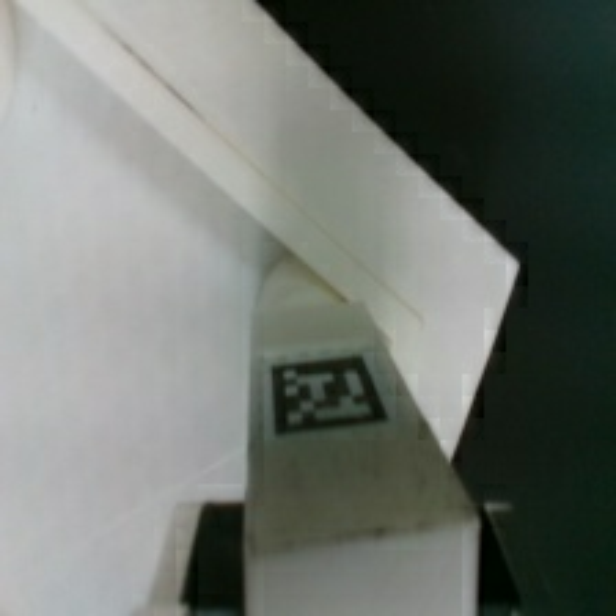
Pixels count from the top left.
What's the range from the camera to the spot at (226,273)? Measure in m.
0.144 metres
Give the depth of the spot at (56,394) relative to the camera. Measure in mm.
147 millimetres
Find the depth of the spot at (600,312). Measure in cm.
15.9 centimetres
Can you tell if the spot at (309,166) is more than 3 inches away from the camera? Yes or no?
Yes
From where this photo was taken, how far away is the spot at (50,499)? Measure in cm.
15.3 centimetres
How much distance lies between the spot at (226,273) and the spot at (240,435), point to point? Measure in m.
0.034 metres
